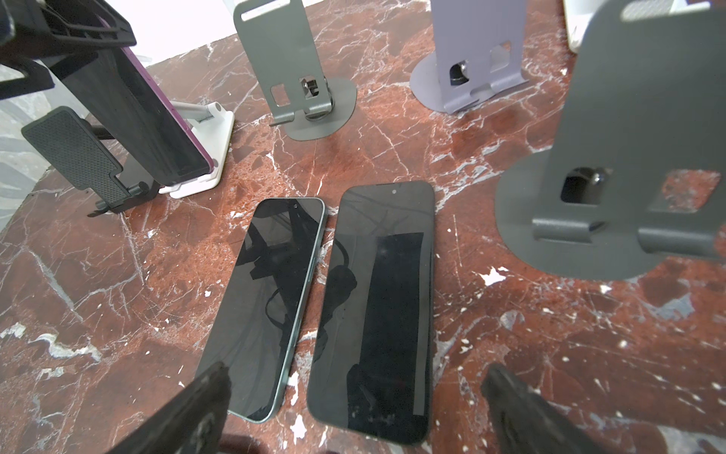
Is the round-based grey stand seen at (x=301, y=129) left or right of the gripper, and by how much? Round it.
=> 2 inches to the left.
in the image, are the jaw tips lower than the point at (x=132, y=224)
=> Yes.
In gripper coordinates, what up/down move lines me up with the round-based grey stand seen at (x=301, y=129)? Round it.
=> Go 2 inches up.
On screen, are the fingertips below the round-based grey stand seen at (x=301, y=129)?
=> Yes.
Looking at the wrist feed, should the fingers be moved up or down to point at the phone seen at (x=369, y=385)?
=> Down.
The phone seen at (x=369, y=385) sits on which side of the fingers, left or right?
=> Right.
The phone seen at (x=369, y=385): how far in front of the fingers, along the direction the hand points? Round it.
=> 1 inch.
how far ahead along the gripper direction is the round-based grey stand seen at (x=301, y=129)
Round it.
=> 9 inches.
